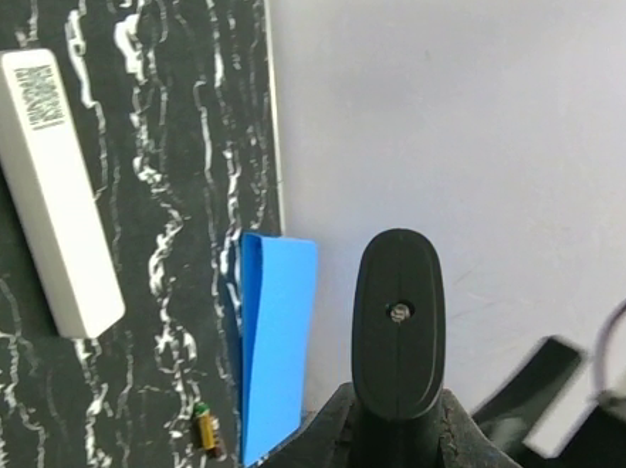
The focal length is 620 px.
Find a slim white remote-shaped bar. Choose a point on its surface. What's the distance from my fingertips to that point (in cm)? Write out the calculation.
Where the fingertips would meet: at (396, 394), depth: about 14.9 cm
Slim white remote-shaped bar: at (17, 81), depth: about 28.3 cm
Forward = object depth - fingertip depth = 28.3 - 14.9 = 13.4 cm
Right of the fingertips: about -17.9 cm
Down from the fingertips: about -12.9 cm
Total distance = sqrt(forward^2 + right^2 + down^2) = sqrt(13.4^2 + (-17.9)^2 + (-12.9)^2) = 25.8 cm
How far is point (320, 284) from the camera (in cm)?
76.6
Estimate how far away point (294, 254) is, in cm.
65.5
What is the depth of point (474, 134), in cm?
67.1
